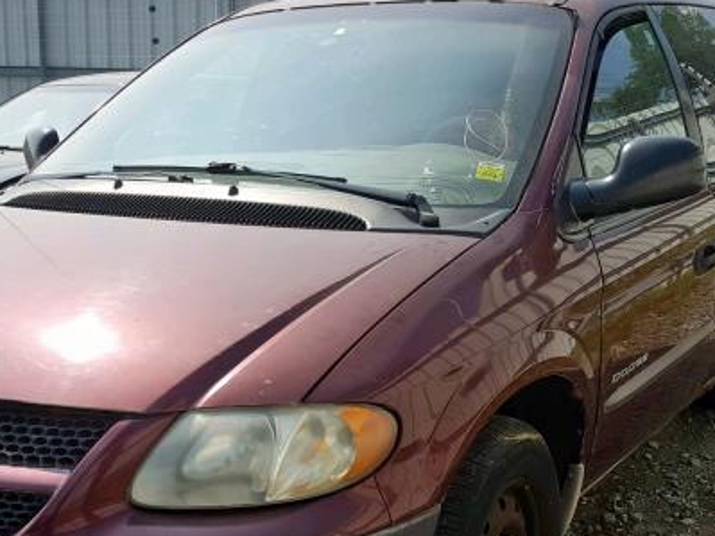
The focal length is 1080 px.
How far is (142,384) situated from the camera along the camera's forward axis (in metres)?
2.09

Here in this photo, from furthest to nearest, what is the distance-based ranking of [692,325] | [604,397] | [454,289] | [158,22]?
1. [158,22]
2. [692,325]
3. [604,397]
4. [454,289]

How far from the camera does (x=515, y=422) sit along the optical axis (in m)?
2.58

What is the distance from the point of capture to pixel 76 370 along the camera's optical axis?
6.97 feet

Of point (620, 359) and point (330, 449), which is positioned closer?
point (330, 449)

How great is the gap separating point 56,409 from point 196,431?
275mm

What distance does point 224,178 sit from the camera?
3.07 metres

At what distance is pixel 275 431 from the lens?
2076 millimetres

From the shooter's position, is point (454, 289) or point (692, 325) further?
point (692, 325)

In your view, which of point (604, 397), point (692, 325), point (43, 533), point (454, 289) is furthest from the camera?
point (692, 325)

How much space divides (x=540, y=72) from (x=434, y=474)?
4.48ft

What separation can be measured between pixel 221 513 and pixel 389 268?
2.31ft

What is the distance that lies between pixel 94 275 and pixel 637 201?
1423 millimetres

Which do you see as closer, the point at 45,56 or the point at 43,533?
the point at 43,533

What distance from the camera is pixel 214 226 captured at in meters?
2.76

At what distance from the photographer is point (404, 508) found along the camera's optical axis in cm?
216

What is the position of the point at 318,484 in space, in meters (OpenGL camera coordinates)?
(-0.08, -0.42, -2.08)

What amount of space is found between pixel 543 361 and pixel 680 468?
82.4 inches

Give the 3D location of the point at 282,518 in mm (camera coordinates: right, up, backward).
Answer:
(-143, -478, -2036)

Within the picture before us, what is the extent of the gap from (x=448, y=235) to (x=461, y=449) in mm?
561

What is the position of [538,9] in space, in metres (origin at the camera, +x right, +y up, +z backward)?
(0.55, 0.78, -3.34)

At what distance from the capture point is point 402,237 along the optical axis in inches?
103

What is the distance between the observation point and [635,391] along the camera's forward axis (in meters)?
3.28
